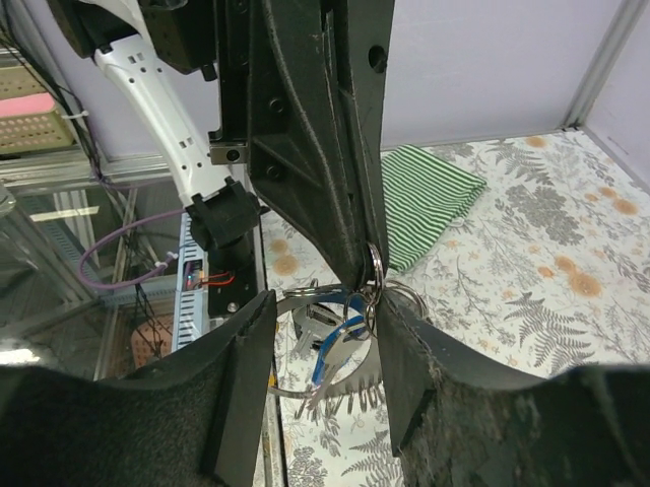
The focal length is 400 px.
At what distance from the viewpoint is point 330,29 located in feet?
0.447

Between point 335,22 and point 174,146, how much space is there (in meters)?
0.380

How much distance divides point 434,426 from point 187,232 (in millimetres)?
639

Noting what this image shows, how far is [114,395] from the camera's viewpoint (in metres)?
0.043

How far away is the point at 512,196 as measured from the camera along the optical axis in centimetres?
71.4

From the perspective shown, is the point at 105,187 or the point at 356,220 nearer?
the point at 356,220

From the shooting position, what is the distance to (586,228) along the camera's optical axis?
26.12 inches

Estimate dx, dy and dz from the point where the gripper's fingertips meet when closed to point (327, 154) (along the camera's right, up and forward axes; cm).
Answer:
(0.0, 5.0, -1.5)

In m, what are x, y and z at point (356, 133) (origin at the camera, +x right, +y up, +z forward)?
(0.010, 0.040, 0.138)

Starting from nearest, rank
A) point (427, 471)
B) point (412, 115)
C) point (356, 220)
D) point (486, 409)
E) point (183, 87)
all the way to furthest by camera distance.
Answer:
point (486, 409), point (427, 471), point (356, 220), point (183, 87), point (412, 115)

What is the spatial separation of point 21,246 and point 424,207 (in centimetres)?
67.2

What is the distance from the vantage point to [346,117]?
13.9 centimetres

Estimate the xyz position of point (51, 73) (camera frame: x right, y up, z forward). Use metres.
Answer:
(-0.444, 0.280, 0.629)

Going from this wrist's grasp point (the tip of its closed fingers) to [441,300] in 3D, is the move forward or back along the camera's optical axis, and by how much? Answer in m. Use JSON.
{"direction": "forward", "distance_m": 0.423}

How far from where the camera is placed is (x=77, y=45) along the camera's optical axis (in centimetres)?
42.5

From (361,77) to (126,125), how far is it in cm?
72.8

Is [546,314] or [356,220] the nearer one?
[356,220]

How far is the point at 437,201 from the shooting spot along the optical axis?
684 mm

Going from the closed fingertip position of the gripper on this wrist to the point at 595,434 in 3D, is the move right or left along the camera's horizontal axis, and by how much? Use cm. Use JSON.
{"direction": "right", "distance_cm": 2.2}

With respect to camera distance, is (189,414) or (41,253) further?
(41,253)

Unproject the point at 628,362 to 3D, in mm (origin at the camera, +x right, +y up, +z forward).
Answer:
(390, -149, 511)

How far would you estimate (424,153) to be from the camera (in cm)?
76.0

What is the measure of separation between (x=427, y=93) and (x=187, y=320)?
24.43 inches

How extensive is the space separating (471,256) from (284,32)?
0.556 metres

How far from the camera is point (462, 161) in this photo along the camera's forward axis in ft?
2.548

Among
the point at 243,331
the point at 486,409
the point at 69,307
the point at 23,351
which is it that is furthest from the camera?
the point at 69,307

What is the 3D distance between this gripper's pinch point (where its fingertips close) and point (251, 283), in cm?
44.6
